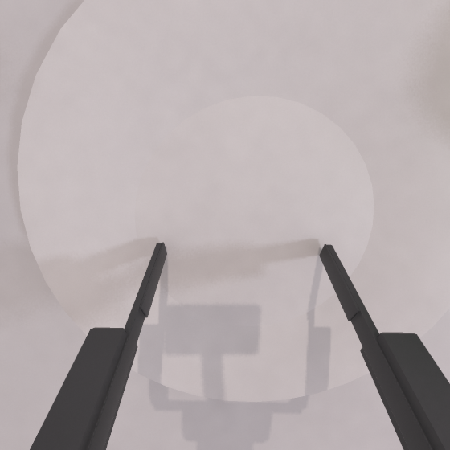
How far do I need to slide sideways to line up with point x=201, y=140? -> left 25 mm
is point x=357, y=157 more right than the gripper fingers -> yes
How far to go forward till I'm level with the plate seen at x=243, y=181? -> 20 mm
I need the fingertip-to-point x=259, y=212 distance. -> 25 mm
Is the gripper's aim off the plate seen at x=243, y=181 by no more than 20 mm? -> no
